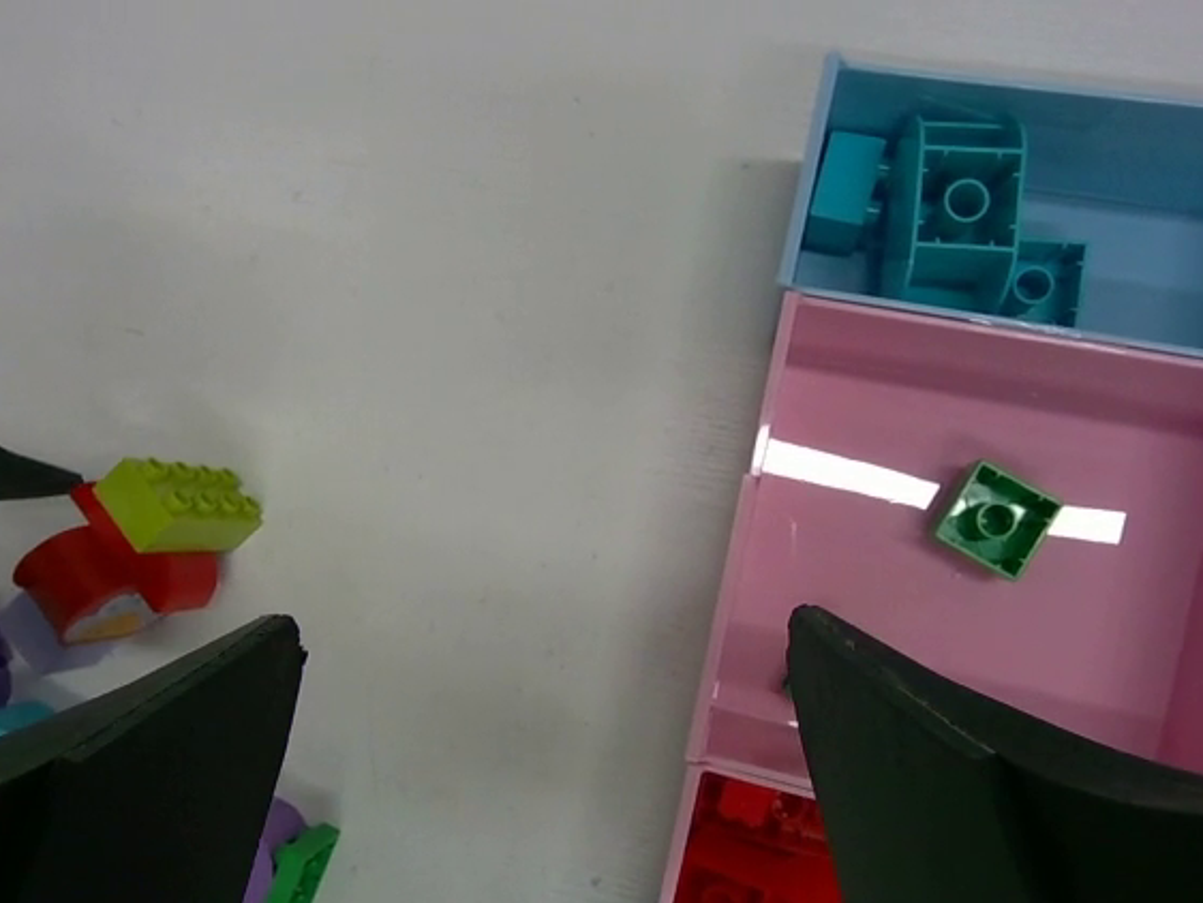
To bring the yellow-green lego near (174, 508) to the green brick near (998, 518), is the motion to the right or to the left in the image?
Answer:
Right.
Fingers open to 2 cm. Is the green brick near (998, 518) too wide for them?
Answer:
Yes.
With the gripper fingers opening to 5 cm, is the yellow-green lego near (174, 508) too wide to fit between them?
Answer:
No.
